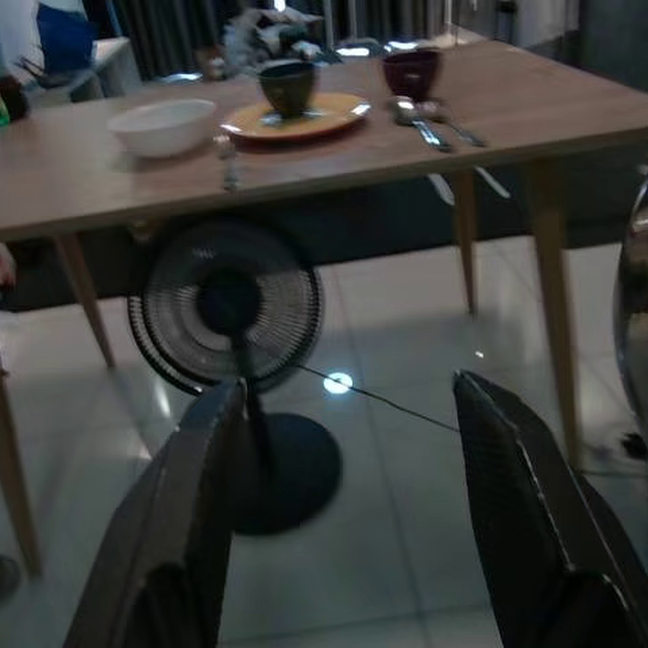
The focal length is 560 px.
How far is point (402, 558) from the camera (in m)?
0.94
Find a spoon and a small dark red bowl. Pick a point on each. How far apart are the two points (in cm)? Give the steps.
Spoon: pixel (405, 114), depth ≈ 77.0 cm
Small dark red bowl: pixel (409, 70), depth ≈ 80.1 cm
Offset across the image ≈ 7.6 cm
Depth offset = 80.1 - 77.0 = 3.1 cm
Straight-line distance = sqrt(offset across the image^2 + depth offset^2) = sqrt(7.6^2 + 3.1^2) = 8.2 cm
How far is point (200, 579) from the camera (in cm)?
6.6
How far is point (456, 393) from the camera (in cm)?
11.1
